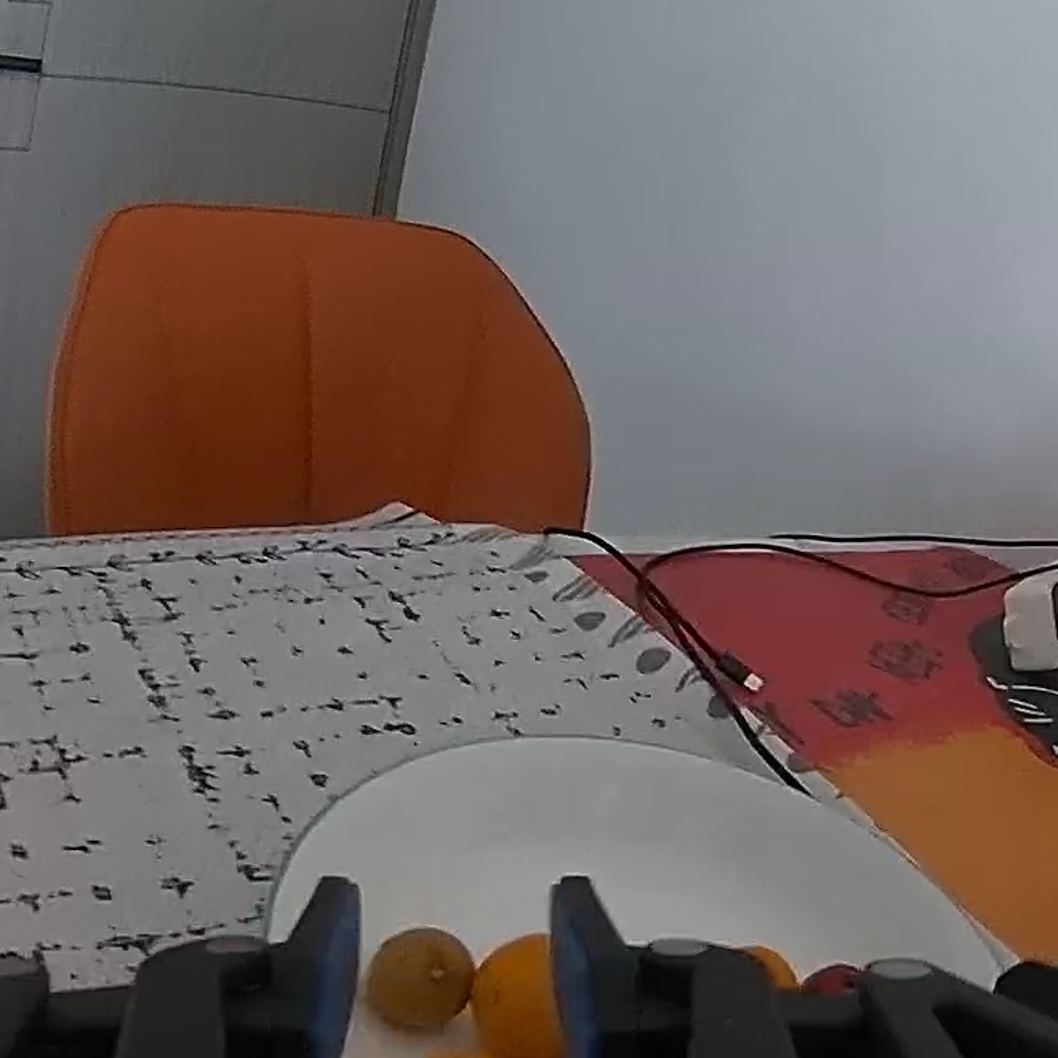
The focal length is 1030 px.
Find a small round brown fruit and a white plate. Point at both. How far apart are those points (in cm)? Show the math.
Small round brown fruit: at (418, 978), depth: about 24.4 cm
White plate: at (694, 848), depth: about 32.0 cm
Gap in the image plane: about 8.7 cm
Depth gap = 32.0 - 24.4 = 7.6 cm
Straight-line distance = sqrt(gap in the image plane^2 + depth gap^2) = sqrt(8.7^2 + 7.6^2) = 11.6 cm
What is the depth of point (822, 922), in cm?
30.0
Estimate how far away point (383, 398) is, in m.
0.833
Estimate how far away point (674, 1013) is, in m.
0.099
